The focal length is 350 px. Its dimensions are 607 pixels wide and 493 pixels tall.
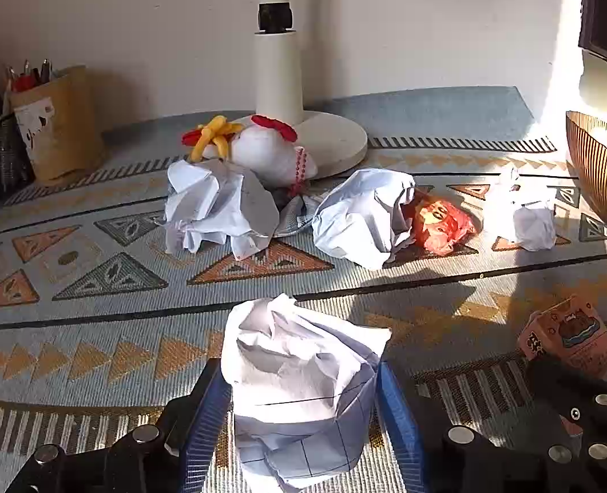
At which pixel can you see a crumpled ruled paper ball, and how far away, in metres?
(298, 386), 0.091 metres

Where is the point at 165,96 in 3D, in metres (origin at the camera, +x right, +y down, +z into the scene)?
(-0.165, -0.184, 0.375)

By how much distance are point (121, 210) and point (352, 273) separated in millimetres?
196

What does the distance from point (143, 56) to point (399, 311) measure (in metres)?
0.385

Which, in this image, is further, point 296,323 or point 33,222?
point 33,222

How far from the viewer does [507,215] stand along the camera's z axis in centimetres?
20.4

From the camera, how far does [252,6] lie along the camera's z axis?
1.054ft

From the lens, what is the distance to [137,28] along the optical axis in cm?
31.5

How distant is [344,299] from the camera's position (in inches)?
7.23

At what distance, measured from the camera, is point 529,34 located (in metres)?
0.349

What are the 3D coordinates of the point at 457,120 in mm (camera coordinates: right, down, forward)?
(191, -160, 388)

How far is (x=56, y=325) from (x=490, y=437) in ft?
0.781

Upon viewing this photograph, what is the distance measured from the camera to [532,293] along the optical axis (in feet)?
0.598

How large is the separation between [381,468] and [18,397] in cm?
18.6

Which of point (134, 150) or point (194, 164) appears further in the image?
point (134, 150)

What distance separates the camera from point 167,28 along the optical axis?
32.3 centimetres

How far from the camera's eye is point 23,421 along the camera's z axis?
0.119 m

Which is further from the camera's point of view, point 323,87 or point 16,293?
point 323,87
